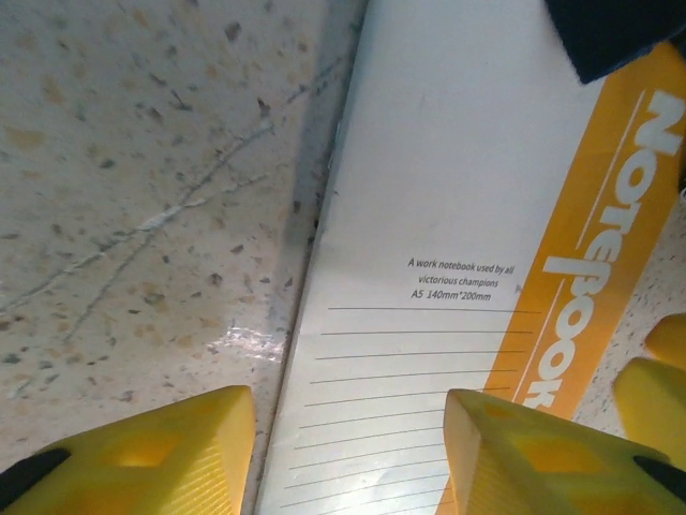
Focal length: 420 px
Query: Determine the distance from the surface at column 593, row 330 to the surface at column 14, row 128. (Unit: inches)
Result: About 7.7 in.
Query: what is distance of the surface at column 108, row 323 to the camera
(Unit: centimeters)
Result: About 9.4 cm.
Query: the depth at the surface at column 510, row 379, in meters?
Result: About 0.160 m.
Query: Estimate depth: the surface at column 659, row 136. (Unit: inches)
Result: About 5.5 in.
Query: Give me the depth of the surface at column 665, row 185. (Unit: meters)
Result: About 0.151 m.
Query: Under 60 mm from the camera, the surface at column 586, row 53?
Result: No.
